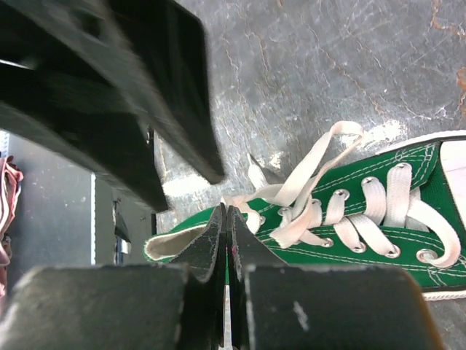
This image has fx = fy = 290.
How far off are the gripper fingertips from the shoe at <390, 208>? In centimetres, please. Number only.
8.8

